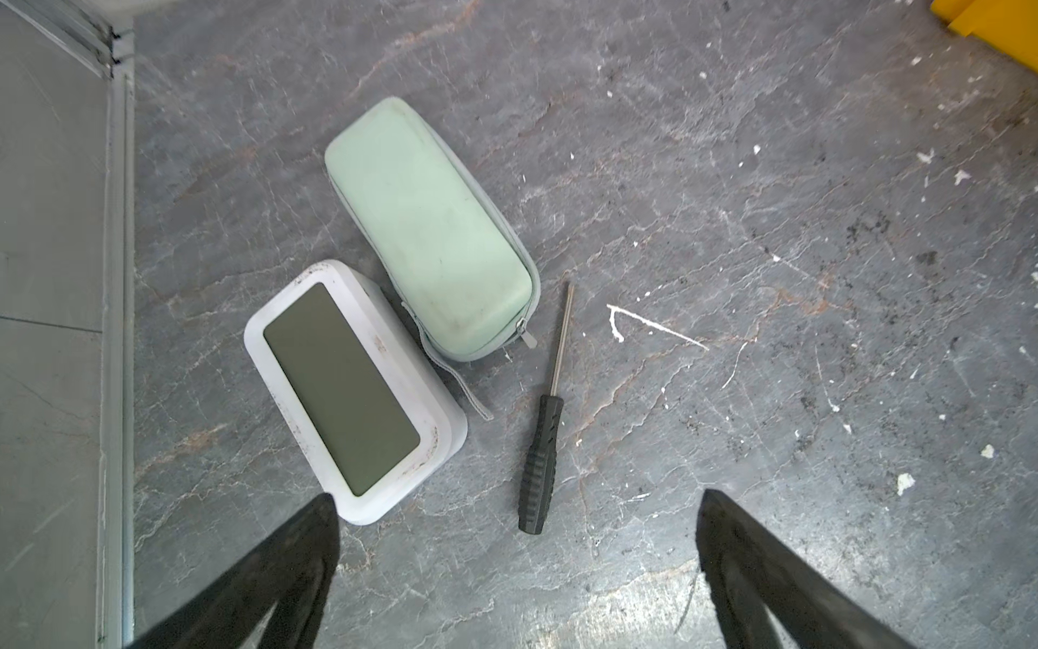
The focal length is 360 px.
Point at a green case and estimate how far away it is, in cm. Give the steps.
Position in the image: (445, 242)
Endpoints: (369, 109), (501, 345)
Span in pixels = √((501 − 369)² + (345 − 109)²) = 270 px
Real span ≈ 17.2 cm
Distance from the camera = focal length × real span / span in pixels = 360 × 17.2 / 270 = 22.9 cm
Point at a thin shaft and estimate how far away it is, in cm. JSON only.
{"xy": [553, 393], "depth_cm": 23.7}
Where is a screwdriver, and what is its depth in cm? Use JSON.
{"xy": [538, 471], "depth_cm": 21.3}
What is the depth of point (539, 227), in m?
0.265
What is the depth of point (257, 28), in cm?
32.6
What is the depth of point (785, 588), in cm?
6.5
